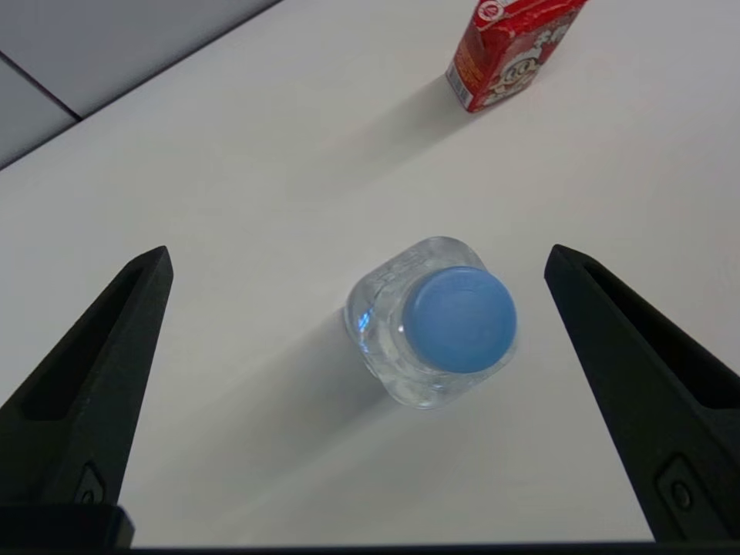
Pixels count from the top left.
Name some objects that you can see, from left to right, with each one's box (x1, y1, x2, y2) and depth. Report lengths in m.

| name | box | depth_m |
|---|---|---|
| clear plastic bottle | [344, 237, 516, 409] | 0.147 |
| red carton box | [446, 0, 587, 112] | 0.261 |

